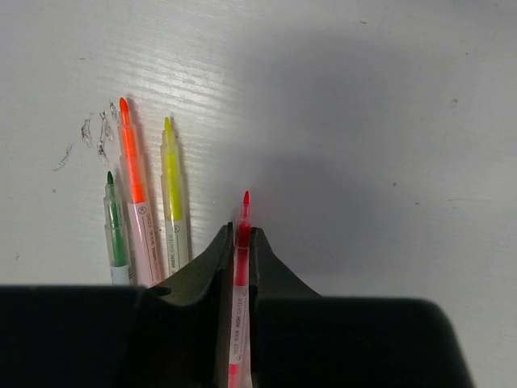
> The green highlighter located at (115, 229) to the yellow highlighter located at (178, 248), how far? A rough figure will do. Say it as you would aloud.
three centimetres
